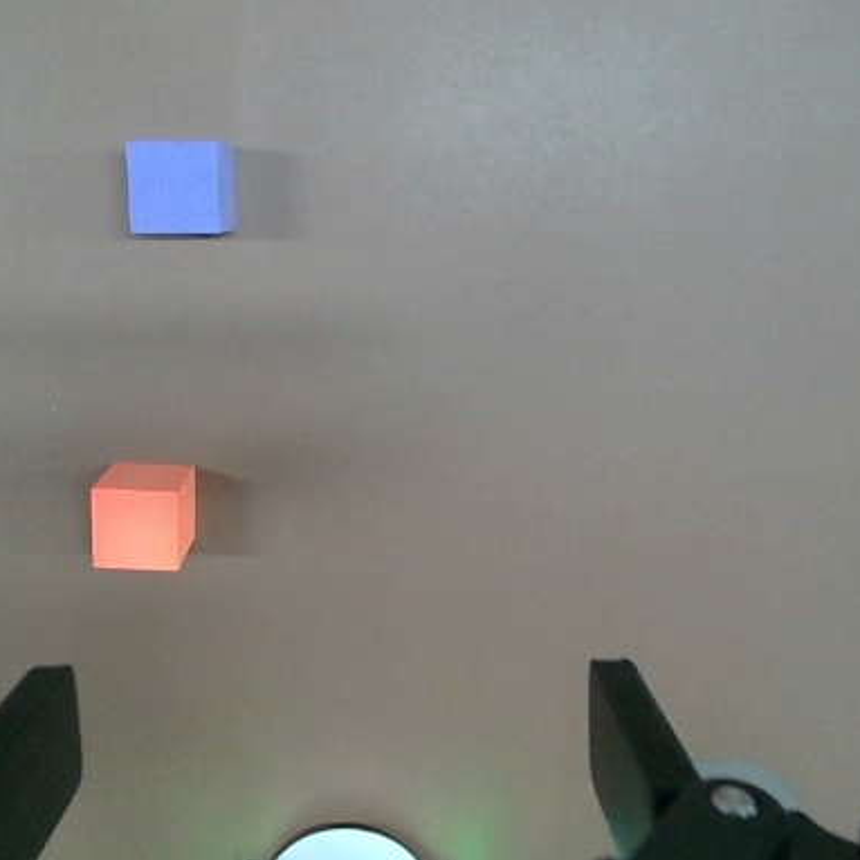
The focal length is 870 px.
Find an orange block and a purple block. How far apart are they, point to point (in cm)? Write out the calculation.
Orange block: at (144, 517), depth ≈ 61.2 cm
Purple block: at (178, 189), depth ≈ 56.8 cm
Offset across the image ≈ 22.5 cm
Depth offset = 61.2 - 56.8 = 4.4 cm
Straight-line distance = √(offset across the image² + depth offset²) = √(22.5² + 4.4²) = 22.9 cm
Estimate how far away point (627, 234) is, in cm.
63.0
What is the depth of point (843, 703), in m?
0.704
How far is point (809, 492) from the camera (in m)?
0.668
